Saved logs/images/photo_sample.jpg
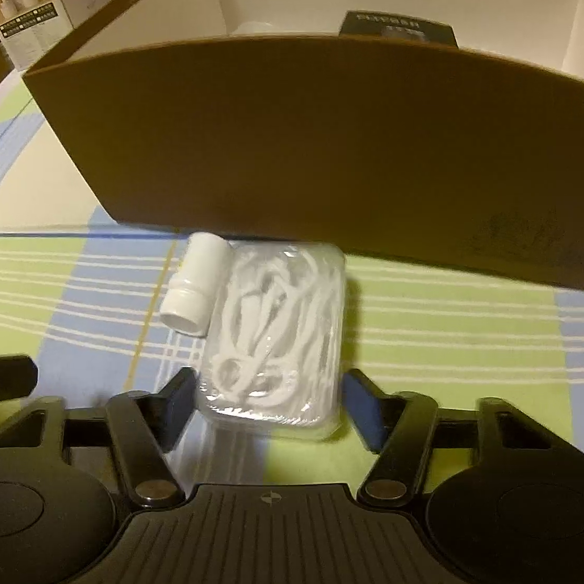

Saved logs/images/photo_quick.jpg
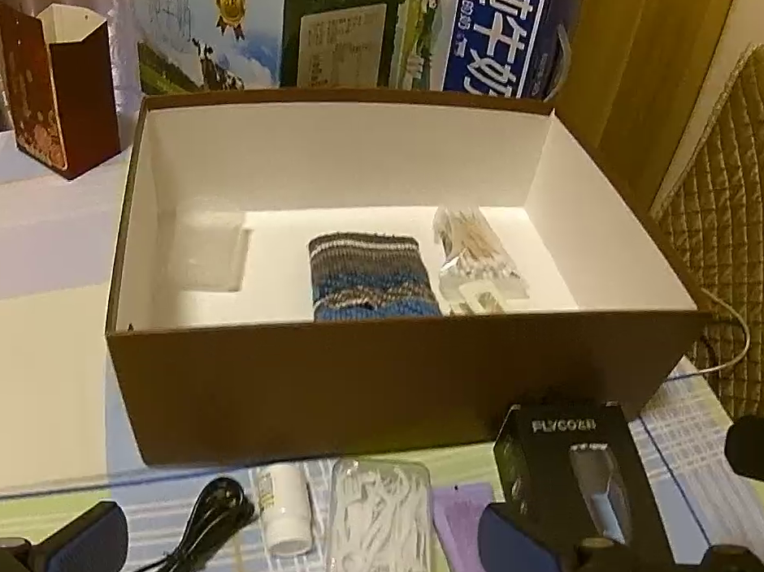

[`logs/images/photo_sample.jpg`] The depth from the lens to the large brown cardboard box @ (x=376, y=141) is 13.5 centimeters.
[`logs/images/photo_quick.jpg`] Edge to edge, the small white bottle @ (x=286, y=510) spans 3.0 centimeters.
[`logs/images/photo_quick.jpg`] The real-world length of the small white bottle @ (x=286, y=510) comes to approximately 5.2 centimeters.
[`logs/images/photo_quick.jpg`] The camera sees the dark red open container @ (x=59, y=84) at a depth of 45.6 centimeters.
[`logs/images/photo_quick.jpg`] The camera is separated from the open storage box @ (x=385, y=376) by 30.8 centimeters.
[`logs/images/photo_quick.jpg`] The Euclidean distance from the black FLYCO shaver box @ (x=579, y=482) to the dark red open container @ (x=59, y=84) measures 50.0 centimeters.
